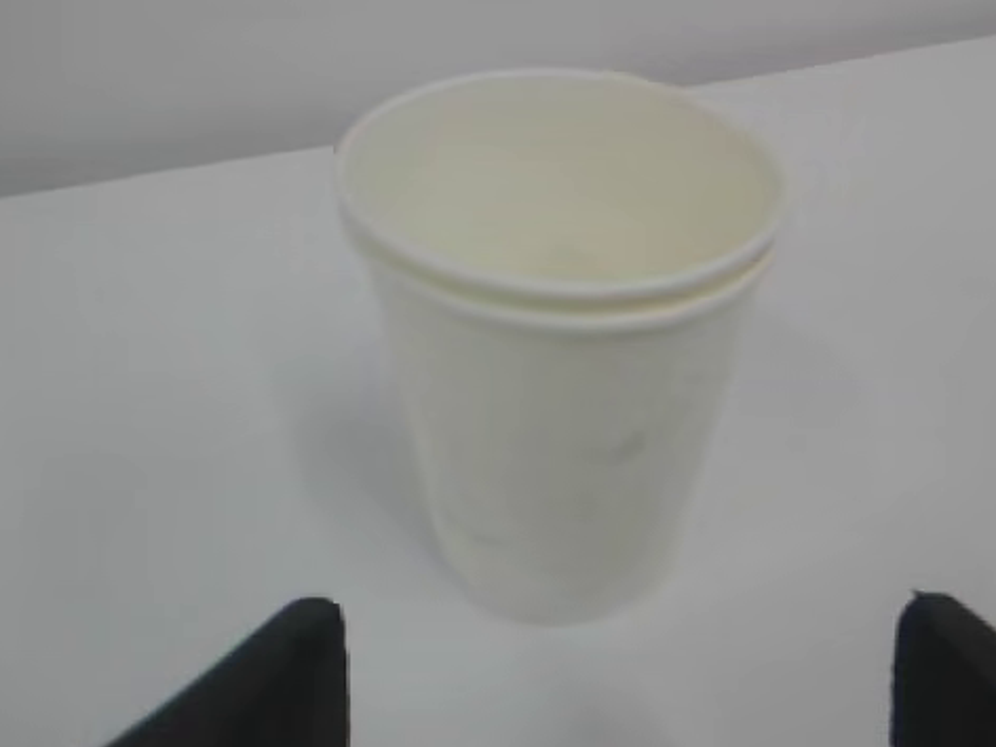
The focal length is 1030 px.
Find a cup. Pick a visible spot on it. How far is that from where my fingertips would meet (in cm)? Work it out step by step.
Where the fingertips would meet: pixel (622, 673), depth ~ 12.0 cm
Cup: pixel (558, 228), depth ~ 20.5 cm
Forward = object depth - fingertip depth = 20.5 - 12.0 = 8.5 cm
Right of the fingertips ~ -1.1 cm
Down from the fingertips ~ -6.6 cm
Total distance = sqrt(forward**2 + right**2 + down**2) = sqrt(8.5**2 + (-1.1)**2 + (-6.6)**2) = 10.8 cm
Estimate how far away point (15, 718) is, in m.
0.19
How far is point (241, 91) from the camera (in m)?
0.35
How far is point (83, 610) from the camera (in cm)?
20.8
